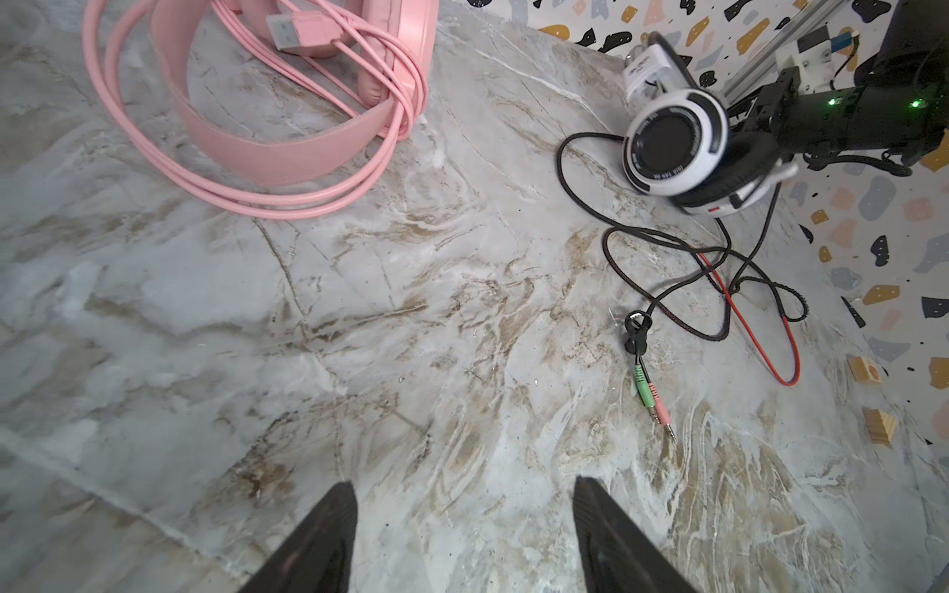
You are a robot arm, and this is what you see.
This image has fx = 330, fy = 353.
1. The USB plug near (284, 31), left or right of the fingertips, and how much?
Approximately 4.3in left.
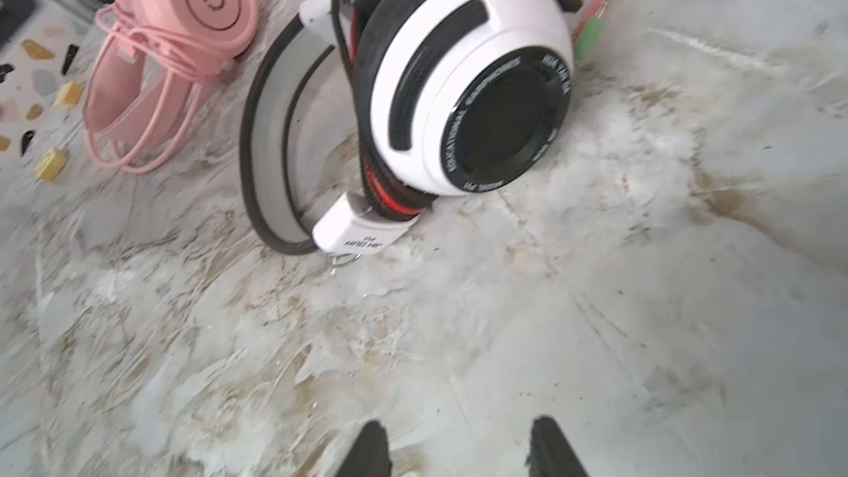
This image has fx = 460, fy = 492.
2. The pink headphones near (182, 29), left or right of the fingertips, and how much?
Approximately 8.9in left.
